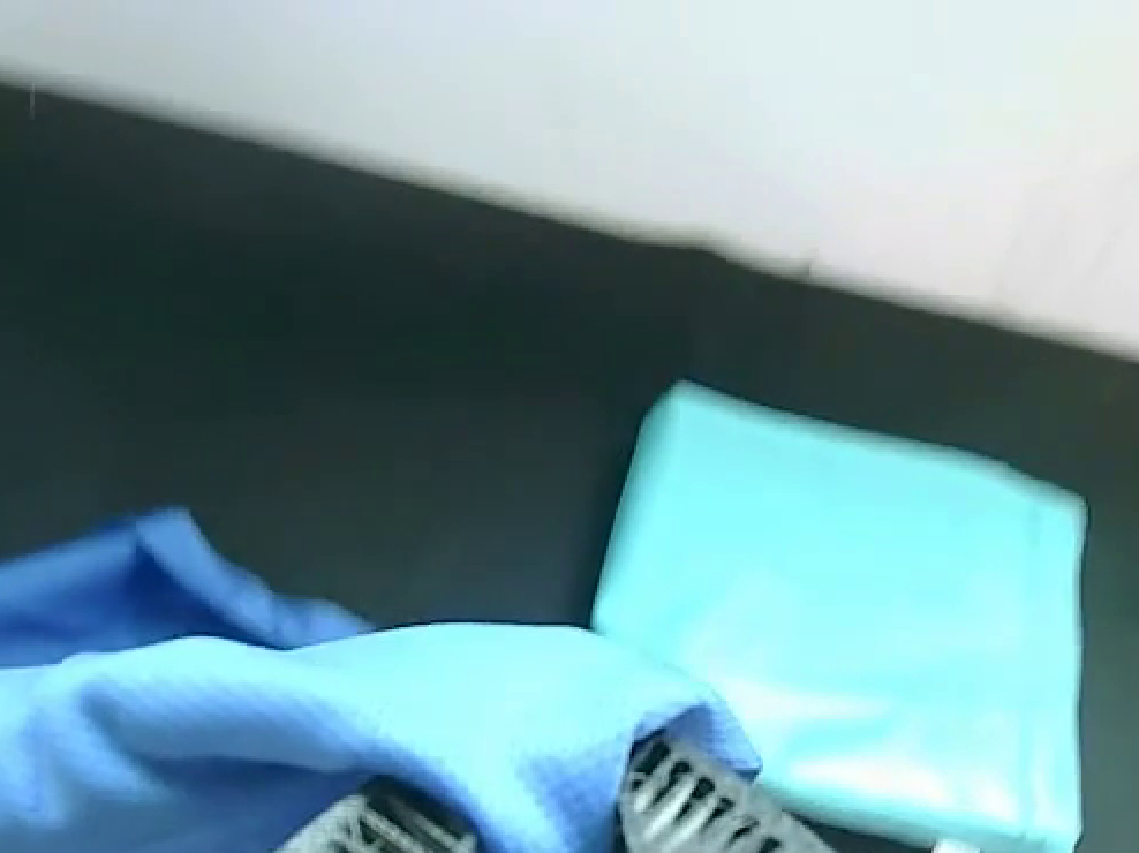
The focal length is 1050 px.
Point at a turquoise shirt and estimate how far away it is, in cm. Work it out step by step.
Position in the image: (858, 625)
Edge pixels: (600, 582), (1078, 703)
Span in the image = sqrt((1078 - 600)^2 + (703 - 582)^2) = 493 px
Real span: about 17.5 cm
Distance = focal length * real span / span in the image = 1050 * 17.5 / 493 = 37.3 cm
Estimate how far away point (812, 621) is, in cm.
36.2
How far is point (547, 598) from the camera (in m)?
0.372
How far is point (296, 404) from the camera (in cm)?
38.7
